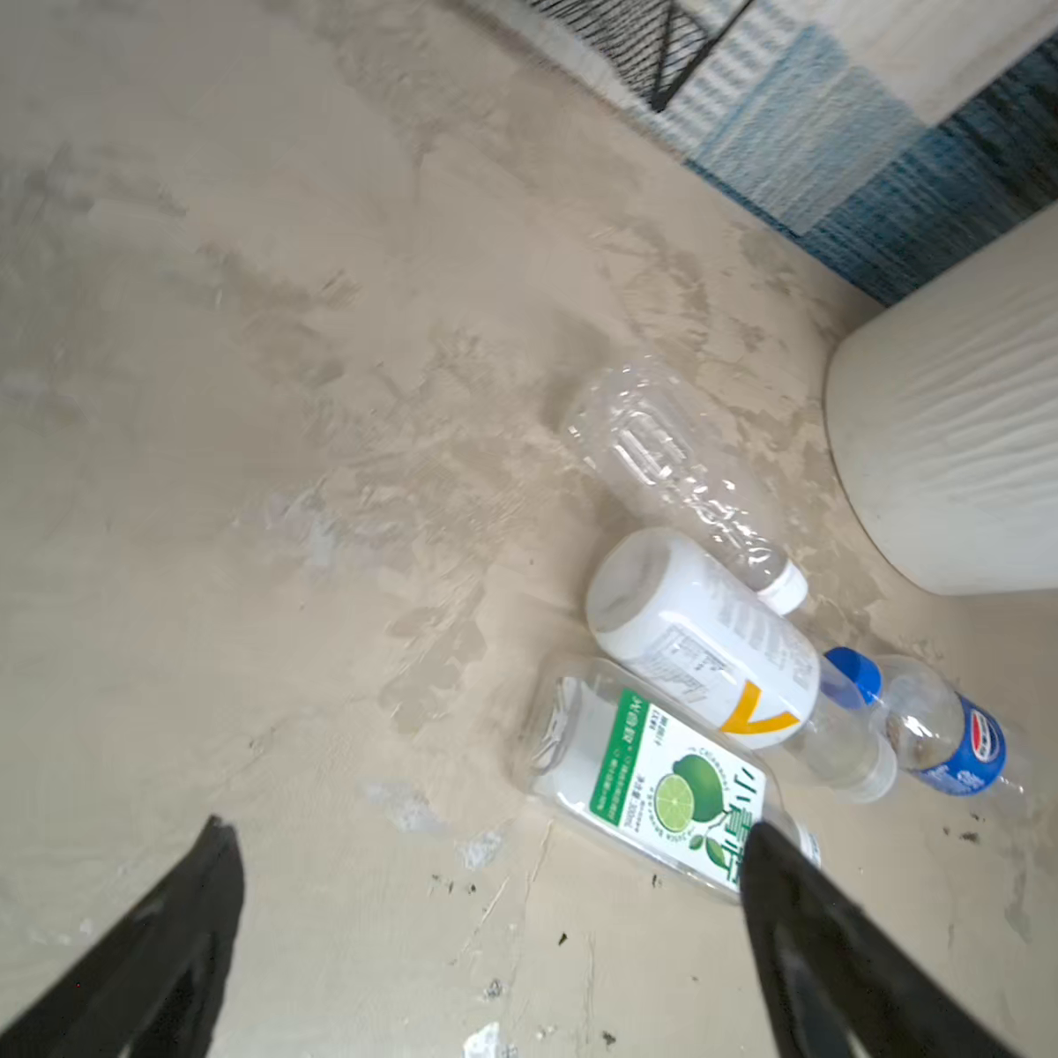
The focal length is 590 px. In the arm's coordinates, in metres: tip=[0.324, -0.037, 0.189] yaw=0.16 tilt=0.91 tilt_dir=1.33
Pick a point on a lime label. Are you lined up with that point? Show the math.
Lime label: at (680, 795)
Going straight down, the gripper lands at: (306, 786)
Error right in the picture: about 0.158 m
Error up in the picture: about -0.007 m
Picture right, in the arm's axes = (cos(yaw), sin(yaw)) = (cos(0.16), sin(0.16)) = (0.987, 0.159)
Picture up, in the arm's axes = (-sin(yaw), cos(yaw)) = (-0.159, 0.987)
Move = error right * picture right + error up * picture up = 0.158 * (0.987, 0.159) + (-0.007) * (-0.159, 0.987) = (0.157, 0.018) m
Goal = tip + move = (0.324, -0.037) + (0.157, 0.018) = (0.481, -0.019) m
Distance to move = sqrt(0.157^2 + 0.018^2) = 0.158 m
Lined up (within 0.02 m)? 0.158 >= 0.02, so no
